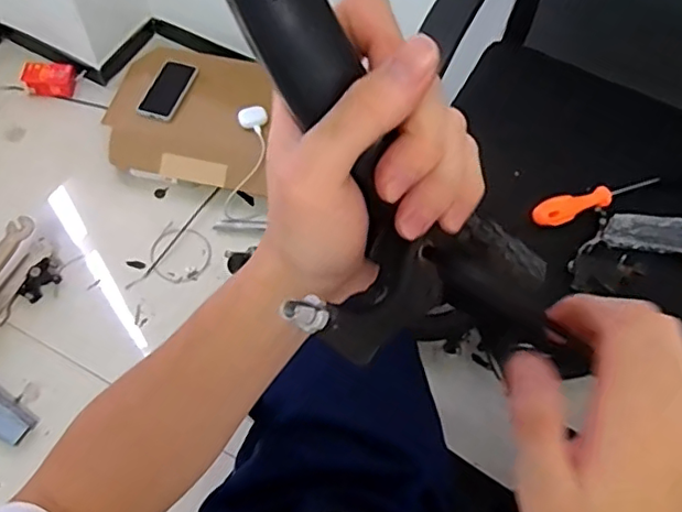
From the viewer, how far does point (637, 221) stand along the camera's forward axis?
30.79 inches

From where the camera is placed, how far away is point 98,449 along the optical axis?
0.330m

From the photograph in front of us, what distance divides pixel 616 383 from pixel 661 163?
0.695 m

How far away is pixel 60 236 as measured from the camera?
47.30 inches

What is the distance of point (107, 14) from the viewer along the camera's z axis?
1.392 m

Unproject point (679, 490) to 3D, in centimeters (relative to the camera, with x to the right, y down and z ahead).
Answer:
(14.4, 10.0, 27.2)

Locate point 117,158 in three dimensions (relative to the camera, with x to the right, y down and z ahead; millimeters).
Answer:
(-486, -211, 1334)

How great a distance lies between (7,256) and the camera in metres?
1.081

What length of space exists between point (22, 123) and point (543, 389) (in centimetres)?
141.7

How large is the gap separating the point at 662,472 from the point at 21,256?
1.181m

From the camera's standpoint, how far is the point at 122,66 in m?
1.450

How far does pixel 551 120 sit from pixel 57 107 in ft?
3.545

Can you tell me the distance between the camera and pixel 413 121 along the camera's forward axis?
22.8 centimetres

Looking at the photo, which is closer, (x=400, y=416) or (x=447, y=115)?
(x=447, y=115)

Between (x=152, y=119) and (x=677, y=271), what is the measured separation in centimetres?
101.5

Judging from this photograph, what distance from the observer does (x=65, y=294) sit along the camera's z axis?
46.58 inches

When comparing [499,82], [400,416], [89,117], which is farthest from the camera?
[89,117]

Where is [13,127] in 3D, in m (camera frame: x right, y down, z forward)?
(-0.730, -0.286, 1.362)

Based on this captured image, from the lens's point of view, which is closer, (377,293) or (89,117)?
(377,293)

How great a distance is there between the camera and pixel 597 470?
0.262 metres

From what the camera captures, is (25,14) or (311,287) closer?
(311,287)

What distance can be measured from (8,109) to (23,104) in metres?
0.036

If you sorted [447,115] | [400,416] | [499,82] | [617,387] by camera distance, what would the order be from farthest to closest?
[499,82] → [400,416] → [617,387] → [447,115]
